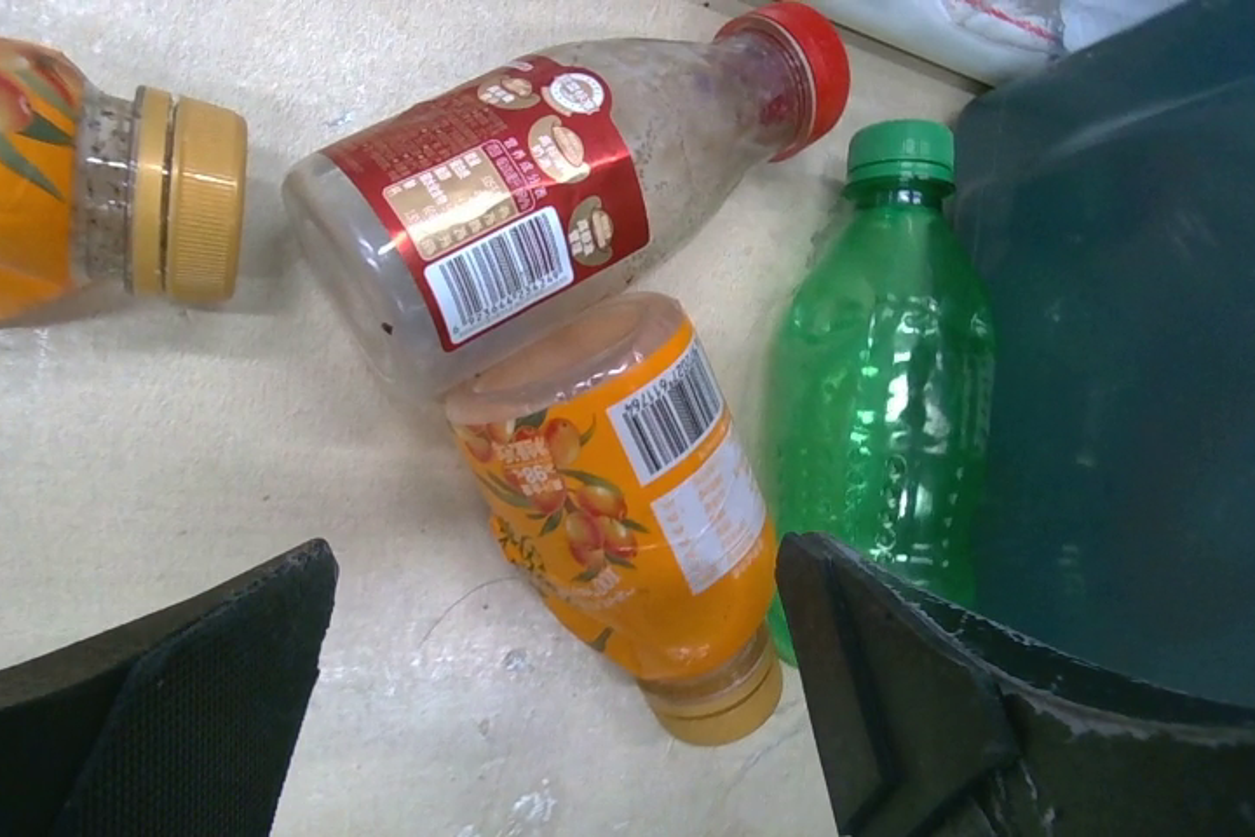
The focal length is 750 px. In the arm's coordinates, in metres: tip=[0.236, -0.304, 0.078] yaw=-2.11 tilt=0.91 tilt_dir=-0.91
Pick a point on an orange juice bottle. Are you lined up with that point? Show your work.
Orange juice bottle: pixel (626, 506)
Spot straight below the gripper: (536, 531)
Offset right in the image ≈ 0.015 m
Offset up in the image ≈ 0.006 m
Image right, in the arm's axes = (cos(yaw), sin(yaw)) = (cos(-2.11), sin(-2.11)) = (-0.513, -0.858)
Image up, in the arm's axes = (-sin(yaw), cos(yaw)) = (0.858, -0.513)
Move = offset right × image right + offset up × image up = 0.015 × (-0.513, -0.858) + 0.006 × (0.858, -0.513) = (-0.003, -0.016) m
Goal = tip + move = (0.236, -0.304) + (-0.003, -0.016) = (0.233, -0.320) m
Length of the move = √((-0.003)² + (-0.016)²) = 0.016 m
Lined up (within 0.02 m)? 0.016 < 0.02, so yes
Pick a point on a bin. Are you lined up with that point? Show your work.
Bin: pixel (1147, 349)
Spot straight below the gripper: (536, 531)
Offset right in the image ≈ 0.147 m
Offset up in the image ≈ 0.043 m
Image right, in the arm's axes = (cos(yaw), sin(yaw)) = (cos(-2.11), sin(-2.11)) = (-0.513, -0.858)
Image up, in the arm's axes = (-sin(yaw), cos(yaw)) = (0.858, -0.513)
Move = offset right × image right + offset up × image up = 0.147 × (-0.513, -0.858) + 0.043 × (0.858, -0.513) = (-0.039, -0.148) m
Goal = tip + move = (0.236, -0.304) + (-0.039, -0.148) = (0.197, -0.452) m
Length of the move = √((-0.039)² + (-0.148)²) = 0.153 m
Lined up (within 0.02 m)? 0.153 ≥ 0.02, so no
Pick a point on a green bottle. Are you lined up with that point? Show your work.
Green bottle: pixel (888, 403)
Spot straight below the gripper: (536, 531)
Offset right in the image ≈ 0.101 m
Offset up in the image ≈ 0.029 m
Image right, in the arm's axes = (cos(yaw), sin(yaw)) = (cos(-2.11), sin(-2.11)) = (-0.513, -0.858)
Image up, in the arm's axes = (-sin(yaw), cos(yaw)) = (0.858, -0.513)
Move = offset right × image right + offset up × image up = 0.101 × (-0.513, -0.858) + 0.029 × (0.858, -0.513) = (-0.027, -0.102) m
Goal = tip + move = (0.236, -0.304) + (-0.027, -0.102) = (0.209, -0.406) m
Length of the move = √((-0.027)² + (-0.102)²) = 0.106 m
Lined up (within 0.02 m)? 0.106 ≥ 0.02, so no
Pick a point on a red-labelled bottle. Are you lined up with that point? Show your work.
Red-labelled bottle: pixel (539, 210)
Spot straight below the gripper: (536, 531)
Offset right in the image ≈ -0.003 m
Offset up in the image ≈ 0.068 m
Image right, in the arm's axes = (cos(yaw), sin(yaw)) = (cos(-2.11), sin(-2.11)) = (-0.513, -0.858)
Image up, in the arm's axes = (-sin(yaw), cos(yaw)) = (0.858, -0.513)
Move = offset right × image right + offset up × image up = -0.003 × (-0.513, -0.858) + 0.068 × (0.858, -0.513) = (0.060, -0.032) m
Goal = tip + move = (0.236, -0.304) + (0.060, -0.032) = (0.296, -0.336) m
Length of the move = √(0.060² + (-0.032)²) = 0.068 m
Lined up (within 0.02 m)? 0.068 ≥ 0.02, so no
